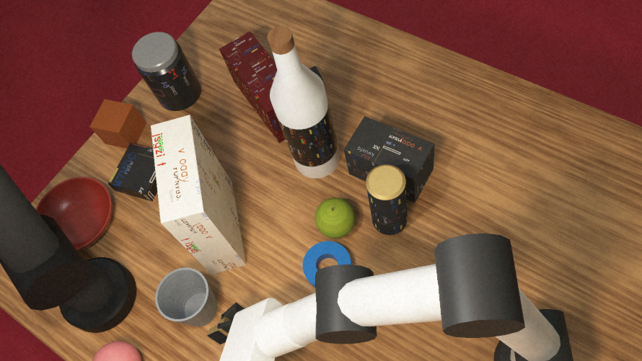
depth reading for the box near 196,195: 0.732 m
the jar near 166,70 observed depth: 0.956 m
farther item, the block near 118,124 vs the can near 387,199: The block
